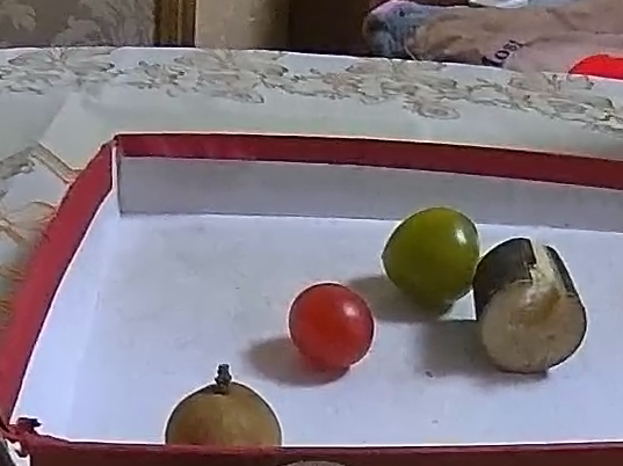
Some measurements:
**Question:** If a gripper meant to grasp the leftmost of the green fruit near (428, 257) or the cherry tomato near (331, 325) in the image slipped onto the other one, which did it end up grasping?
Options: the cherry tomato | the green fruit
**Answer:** the green fruit

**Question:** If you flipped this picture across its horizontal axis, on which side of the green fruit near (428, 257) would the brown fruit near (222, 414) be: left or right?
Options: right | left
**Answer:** left

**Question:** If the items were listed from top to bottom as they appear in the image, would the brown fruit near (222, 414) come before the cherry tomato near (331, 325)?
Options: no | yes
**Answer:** no

